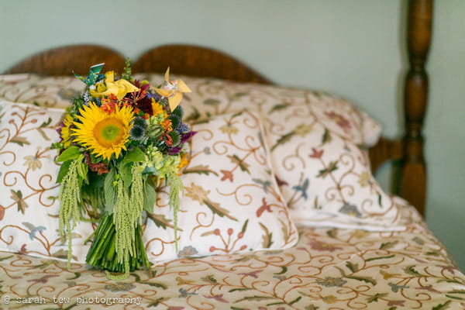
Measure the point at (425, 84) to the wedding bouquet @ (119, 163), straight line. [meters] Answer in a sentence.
The Euclidean distance from the point at (425, 84) to the wedding bouquet @ (119, 163) measures 1.06 meters.

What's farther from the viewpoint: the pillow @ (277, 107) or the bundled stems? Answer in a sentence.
Of the pair the pillow @ (277, 107) and the bundled stems, the one farther out is the pillow.

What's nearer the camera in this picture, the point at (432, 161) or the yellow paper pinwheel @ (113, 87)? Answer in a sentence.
Checking the point at (432, 161) against the yellow paper pinwheel @ (113, 87), the one with less depth is the yellow paper pinwheel @ (113, 87).

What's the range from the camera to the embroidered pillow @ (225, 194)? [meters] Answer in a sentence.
From where the picture was taken, the embroidered pillow @ (225, 194) is about 1.59 meters away.

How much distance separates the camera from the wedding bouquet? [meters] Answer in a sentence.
The camera is separated from the wedding bouquet by 1.42 meters.

